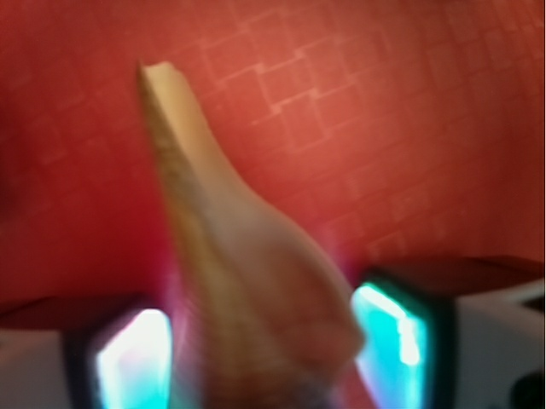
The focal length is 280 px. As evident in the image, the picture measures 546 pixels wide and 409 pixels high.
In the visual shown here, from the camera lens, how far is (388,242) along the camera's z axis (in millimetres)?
62

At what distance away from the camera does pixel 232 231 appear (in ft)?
0.180

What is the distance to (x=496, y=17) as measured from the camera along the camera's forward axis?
2.22 inches

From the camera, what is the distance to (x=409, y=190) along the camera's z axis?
0.199 feet

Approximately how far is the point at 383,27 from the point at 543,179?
0.057 metres

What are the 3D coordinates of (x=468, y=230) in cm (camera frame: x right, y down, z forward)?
(5.0, 0.5, 6.4)

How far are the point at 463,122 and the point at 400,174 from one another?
19mm

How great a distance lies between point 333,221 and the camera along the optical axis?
60 mm

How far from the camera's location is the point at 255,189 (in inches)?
2.21

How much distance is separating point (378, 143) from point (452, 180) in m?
0.020

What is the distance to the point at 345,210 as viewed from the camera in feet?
0.197

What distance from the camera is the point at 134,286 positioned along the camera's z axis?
58mm

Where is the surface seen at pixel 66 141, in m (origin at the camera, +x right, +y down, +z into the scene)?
(-0.038, -0.013, 0.054)

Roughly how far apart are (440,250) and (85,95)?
3.30 inches

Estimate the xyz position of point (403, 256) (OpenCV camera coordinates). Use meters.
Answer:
(0.033, 0.011, 0.064)

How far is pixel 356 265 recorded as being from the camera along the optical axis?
0.061 m

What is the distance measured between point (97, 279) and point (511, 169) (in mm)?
98

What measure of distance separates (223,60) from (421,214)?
5.3 cm
